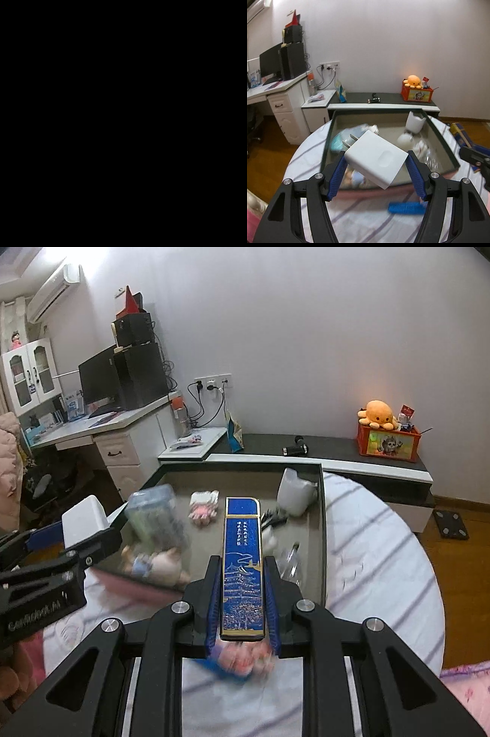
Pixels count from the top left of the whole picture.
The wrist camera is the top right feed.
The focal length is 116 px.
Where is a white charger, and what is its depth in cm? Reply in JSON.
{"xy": [376, 159], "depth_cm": 9.8}
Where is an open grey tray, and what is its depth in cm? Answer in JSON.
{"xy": [443, 138], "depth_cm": 24.9}
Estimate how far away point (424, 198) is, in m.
0.062
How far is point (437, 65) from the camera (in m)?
1.166
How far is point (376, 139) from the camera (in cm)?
11.3
